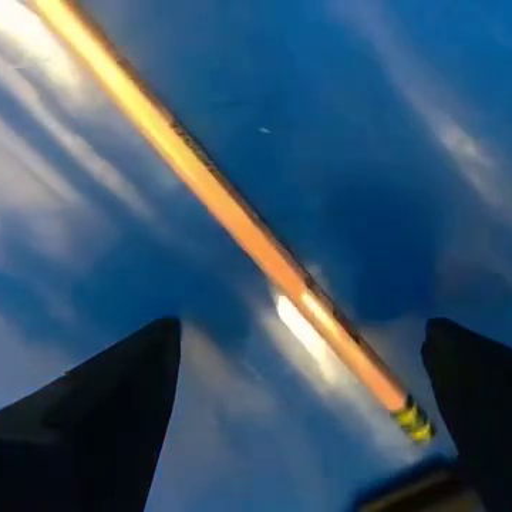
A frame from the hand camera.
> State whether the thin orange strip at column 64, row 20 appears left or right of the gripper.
left
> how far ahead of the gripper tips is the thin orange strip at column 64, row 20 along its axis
9 mm
